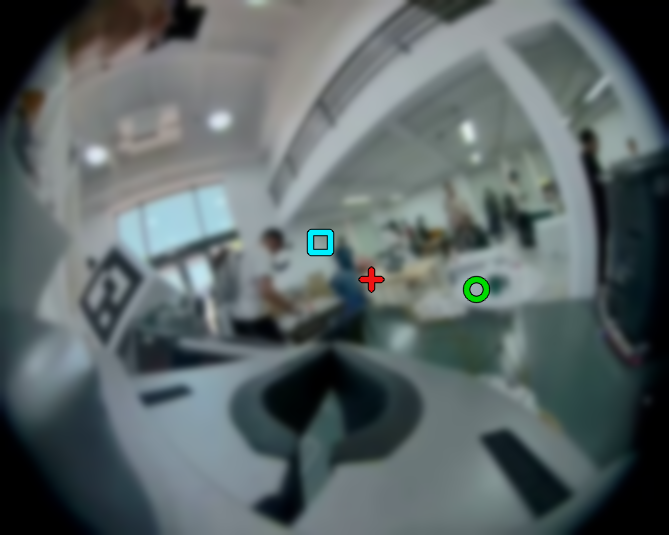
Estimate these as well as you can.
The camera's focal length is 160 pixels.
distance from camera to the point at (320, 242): 17 feet
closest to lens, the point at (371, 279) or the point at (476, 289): The point at (476, 289)
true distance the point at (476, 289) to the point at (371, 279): 7 feet
